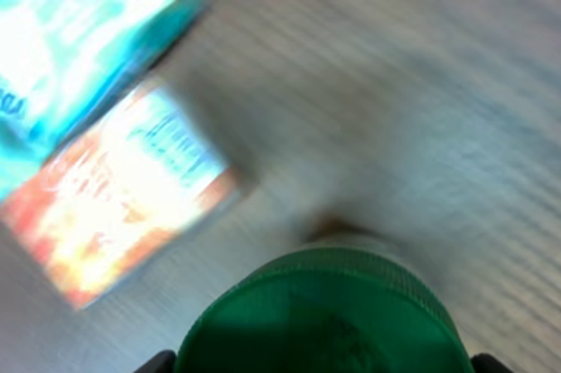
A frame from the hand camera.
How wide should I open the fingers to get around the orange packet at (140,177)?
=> 0.046 m
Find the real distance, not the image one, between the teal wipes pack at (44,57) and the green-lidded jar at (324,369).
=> 0.139 m
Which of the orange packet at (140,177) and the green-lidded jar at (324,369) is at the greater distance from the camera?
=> the orange packet
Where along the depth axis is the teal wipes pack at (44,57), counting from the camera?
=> 0.135 m
